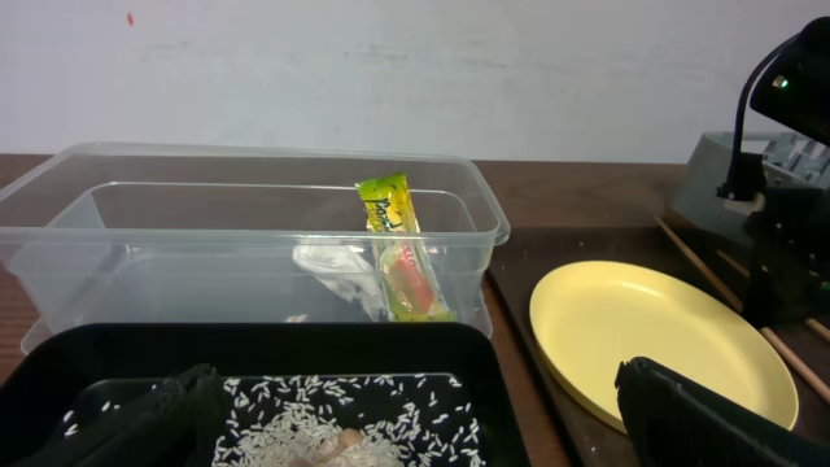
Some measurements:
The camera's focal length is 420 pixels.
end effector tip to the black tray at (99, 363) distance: 25.9 centimeters
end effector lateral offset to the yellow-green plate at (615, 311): right 17.1 centimeters
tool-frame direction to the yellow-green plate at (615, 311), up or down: down
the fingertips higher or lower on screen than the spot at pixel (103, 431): higher
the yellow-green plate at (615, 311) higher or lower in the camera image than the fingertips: higher
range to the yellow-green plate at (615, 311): 36.4 centimeters
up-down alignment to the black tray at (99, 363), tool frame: down 11.3 centimeters
